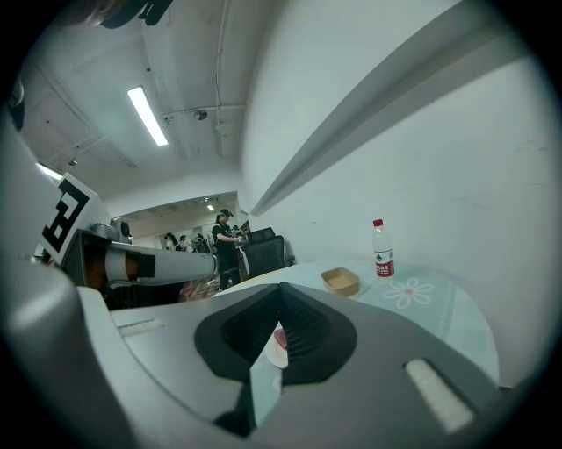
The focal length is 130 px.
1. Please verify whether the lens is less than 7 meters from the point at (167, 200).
Yes.
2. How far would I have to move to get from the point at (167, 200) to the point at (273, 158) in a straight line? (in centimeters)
About 326.6 centimeters, straight-line.
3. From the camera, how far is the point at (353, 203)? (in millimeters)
Close to 708 millimeters.
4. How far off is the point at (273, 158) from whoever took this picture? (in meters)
Looks like 1.222 meters.
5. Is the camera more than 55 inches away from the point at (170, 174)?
Yes.
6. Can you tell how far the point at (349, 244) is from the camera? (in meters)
0.799 meters, roughly.
